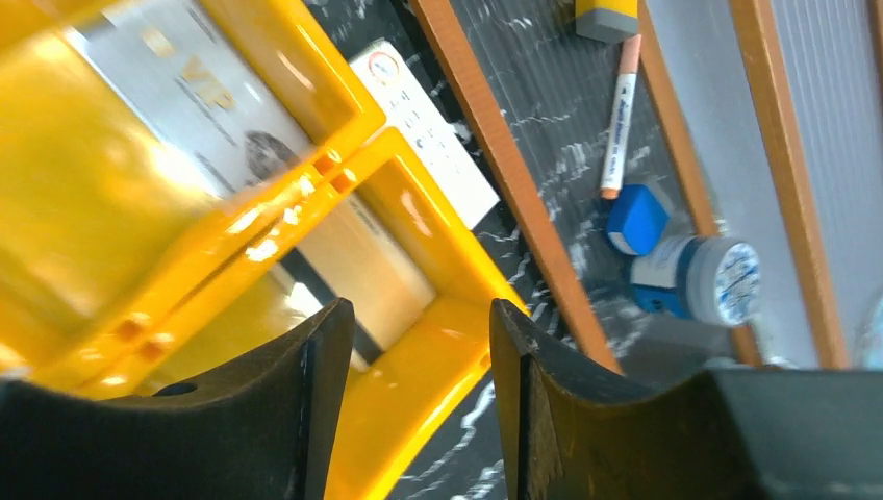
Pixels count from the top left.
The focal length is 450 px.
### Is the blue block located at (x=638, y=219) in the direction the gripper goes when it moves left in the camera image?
No

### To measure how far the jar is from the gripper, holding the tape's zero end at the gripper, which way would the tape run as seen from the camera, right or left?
Right

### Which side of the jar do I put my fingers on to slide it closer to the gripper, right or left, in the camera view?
Right

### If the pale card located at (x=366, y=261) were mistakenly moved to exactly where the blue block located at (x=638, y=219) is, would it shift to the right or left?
Right

